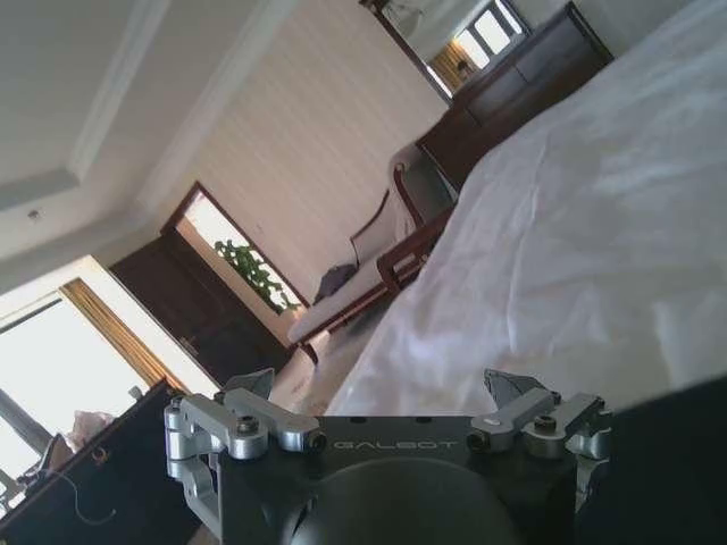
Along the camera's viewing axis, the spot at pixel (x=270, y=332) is 5.19 meters out.
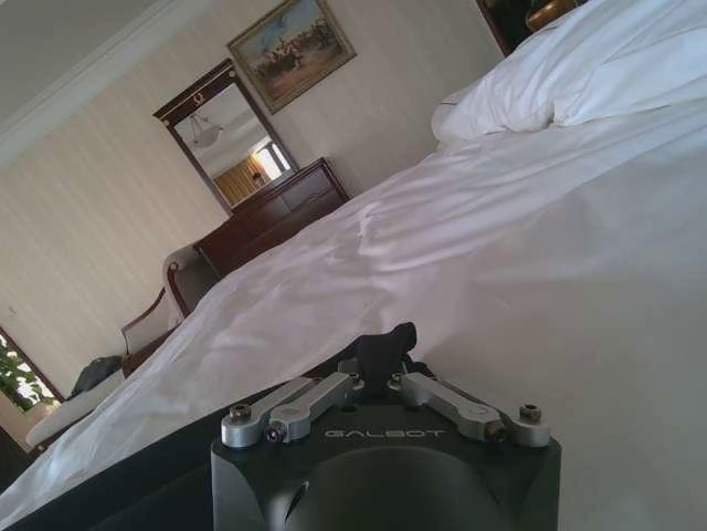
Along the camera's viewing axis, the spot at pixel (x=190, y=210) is 3.60 meters out.
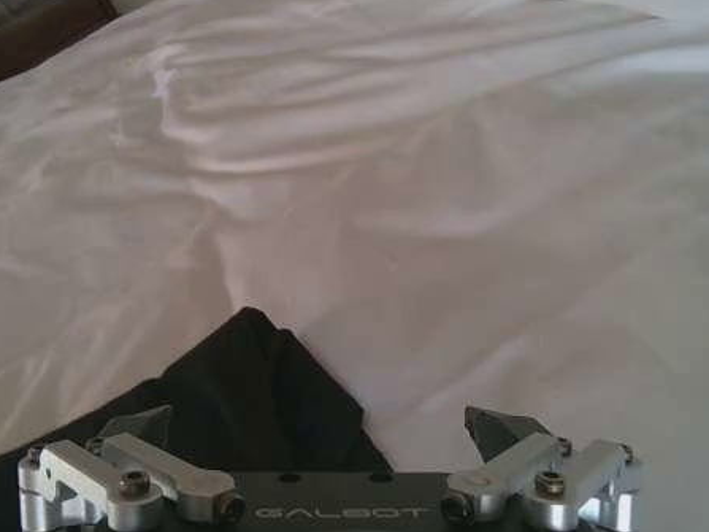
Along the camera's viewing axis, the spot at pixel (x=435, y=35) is 0.56 meters out.
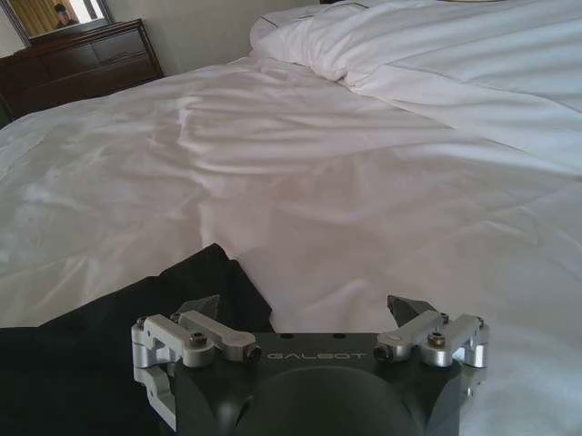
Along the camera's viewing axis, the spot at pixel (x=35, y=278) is 0.40 meters out.
